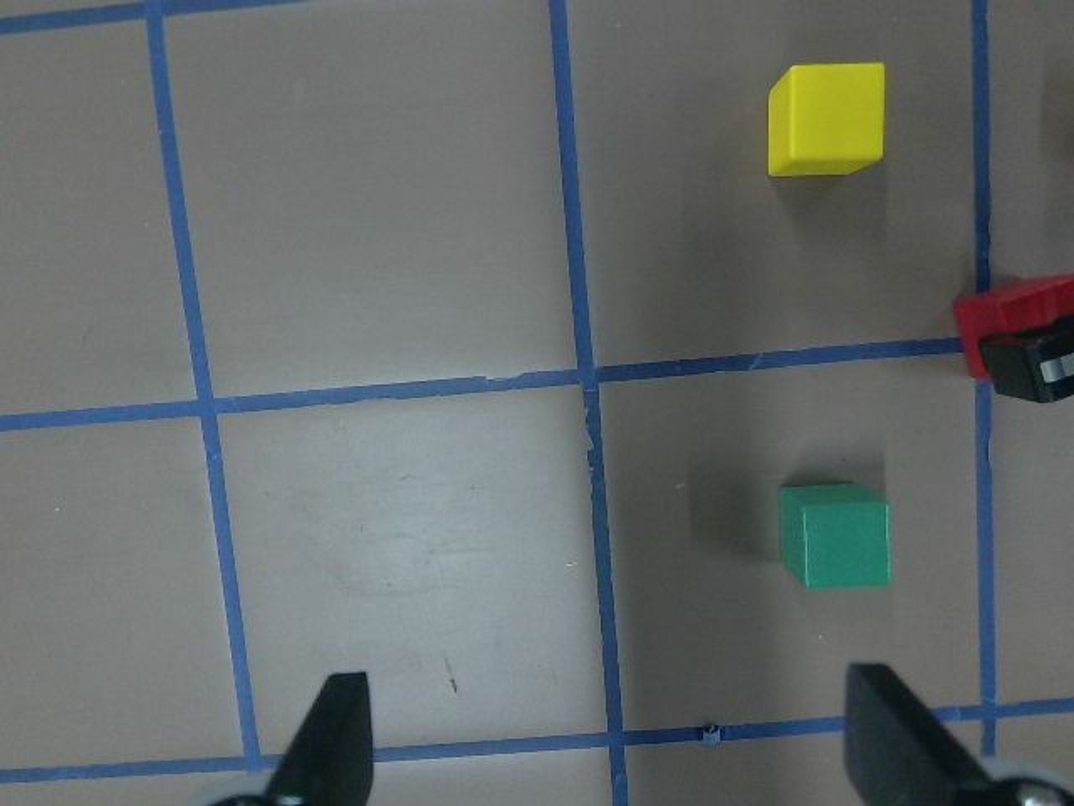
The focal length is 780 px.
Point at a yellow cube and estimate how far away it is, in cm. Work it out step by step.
Location: (826, 118)
Edge pixels: (767, 120), (885, 120)
Span in pixels = 885 − 767 = 118 px
Real span ≈ 6.3 cm
Distance from the camera = focal length × real span ÷ span in pixels = 780 × 6.3 ÷ 118 = 41.6 cm
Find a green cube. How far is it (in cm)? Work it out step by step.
Location: (838, 534)
Edge pixels: (781, 538), (890, 533)
Span in pixels = √((890 − 781)² + (538 − 533)²) = 109 px
Real span ≈ 6.3 cm
Distance from the camera = focal length × real span ÷ span in pixels = 780 × 6.3 ÷ 109 = 45.1 cm
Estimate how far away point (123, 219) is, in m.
0.476
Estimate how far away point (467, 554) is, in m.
0.497
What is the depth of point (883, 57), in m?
0.456
